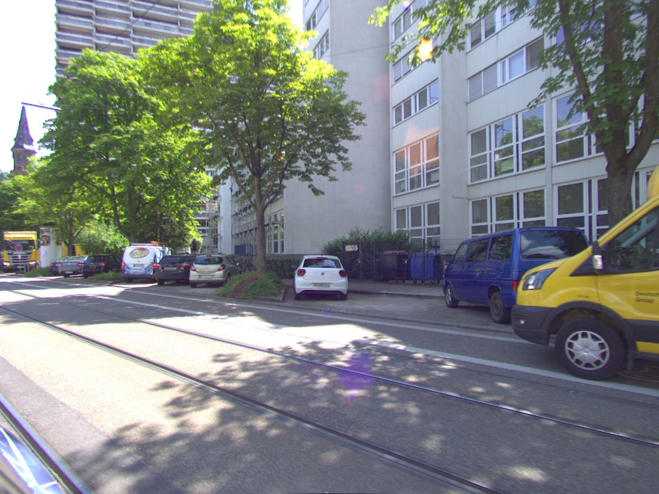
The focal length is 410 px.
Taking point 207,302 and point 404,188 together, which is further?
point 404,188

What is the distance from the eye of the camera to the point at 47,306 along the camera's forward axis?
12.9m

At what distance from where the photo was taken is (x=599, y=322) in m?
4.66

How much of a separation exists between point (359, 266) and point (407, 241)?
149 inches

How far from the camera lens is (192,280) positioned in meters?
18.0

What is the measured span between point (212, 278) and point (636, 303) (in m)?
16.1

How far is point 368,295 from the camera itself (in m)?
15.7

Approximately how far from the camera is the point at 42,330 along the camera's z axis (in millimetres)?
8661

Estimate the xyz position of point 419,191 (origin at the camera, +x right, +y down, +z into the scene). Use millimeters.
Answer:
(5389, -3261, 24536)

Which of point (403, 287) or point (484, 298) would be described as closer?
point (484, 298)

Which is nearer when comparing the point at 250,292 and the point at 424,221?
the point at 250,292

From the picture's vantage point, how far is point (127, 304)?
44.6 feet

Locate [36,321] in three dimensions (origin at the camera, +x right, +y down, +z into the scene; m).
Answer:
(-6.84, 1.70, 9.78)

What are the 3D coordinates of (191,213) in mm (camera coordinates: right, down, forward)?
(-11607, -2774, 34909)

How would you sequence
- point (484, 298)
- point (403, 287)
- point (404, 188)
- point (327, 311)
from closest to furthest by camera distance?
point (484, 298) → point (327, 311) → point (403, 287) → point (404, 188)

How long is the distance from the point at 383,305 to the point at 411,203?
45.4ft

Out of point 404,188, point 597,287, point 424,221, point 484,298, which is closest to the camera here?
point 597,287

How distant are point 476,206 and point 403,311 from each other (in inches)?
563

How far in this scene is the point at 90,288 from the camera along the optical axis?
2146 centimetres

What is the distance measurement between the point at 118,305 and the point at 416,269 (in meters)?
11.2

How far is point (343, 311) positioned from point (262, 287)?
3.83m

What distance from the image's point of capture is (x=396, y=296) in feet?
48.7

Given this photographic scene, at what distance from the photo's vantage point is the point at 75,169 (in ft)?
76.6
